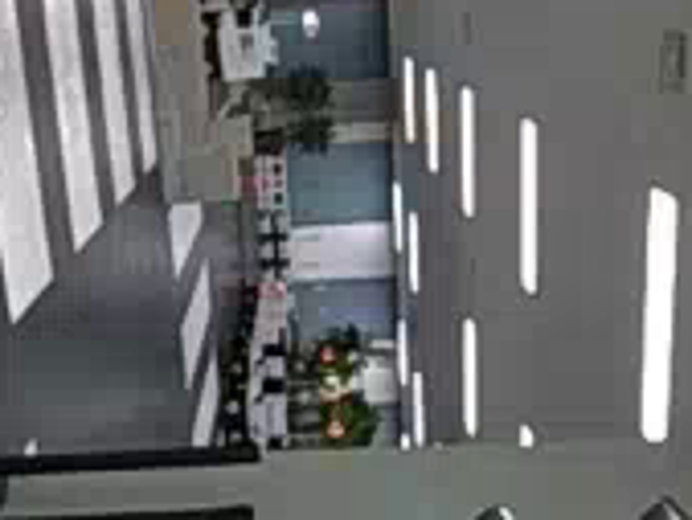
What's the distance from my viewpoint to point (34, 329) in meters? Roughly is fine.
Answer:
3.3 meters
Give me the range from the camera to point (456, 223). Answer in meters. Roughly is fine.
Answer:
9.5 meters
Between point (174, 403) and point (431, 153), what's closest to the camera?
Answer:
point (174, 403)
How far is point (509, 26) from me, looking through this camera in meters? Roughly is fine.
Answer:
6.8 meters
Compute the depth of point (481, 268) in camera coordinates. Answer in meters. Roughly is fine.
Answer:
8.4 meters
